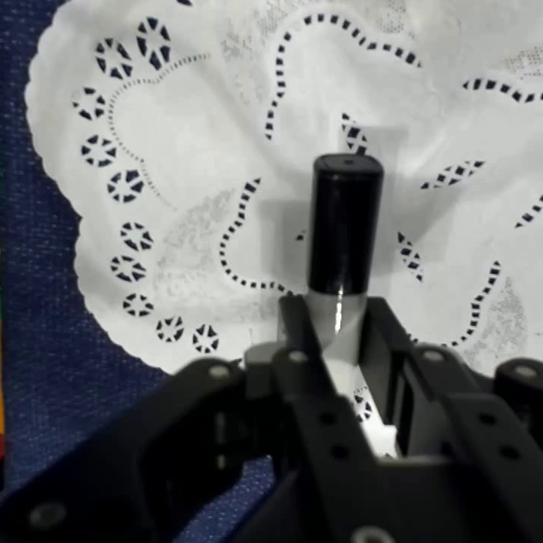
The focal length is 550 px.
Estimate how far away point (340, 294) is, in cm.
16.1
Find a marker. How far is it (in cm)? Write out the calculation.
Position in the image: (348, 174)
Opposite edges: (307, 271), (369, 276)
Span in pixels = √((369 - 307)² + (276 - 271)²) = 62 px
Actual span ≈ 1.8 cm
Depth = focal length × actual span / span in pixels = 550 × 1.8 / 62 = 16.0 cm
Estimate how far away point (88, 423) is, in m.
0.256
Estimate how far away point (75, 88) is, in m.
0.177
